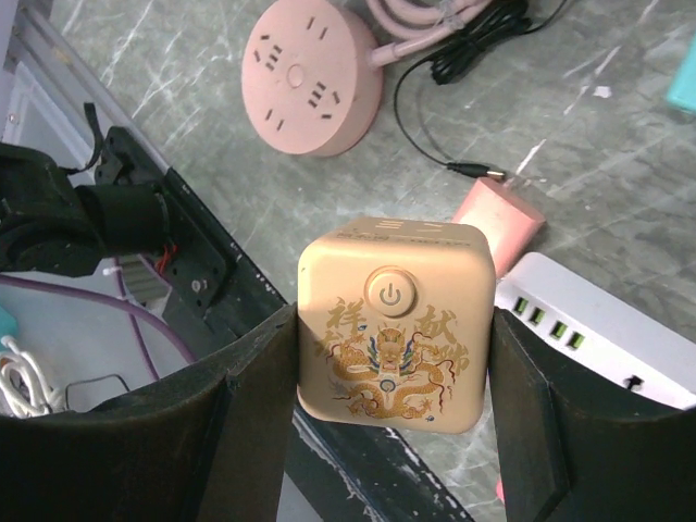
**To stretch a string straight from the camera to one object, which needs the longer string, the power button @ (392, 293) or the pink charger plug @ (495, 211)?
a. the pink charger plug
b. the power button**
a. the pink charger plug

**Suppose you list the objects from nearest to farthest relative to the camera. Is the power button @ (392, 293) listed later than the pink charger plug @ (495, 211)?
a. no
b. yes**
a. no

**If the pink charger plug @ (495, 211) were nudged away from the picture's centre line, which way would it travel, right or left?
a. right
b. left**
a. right

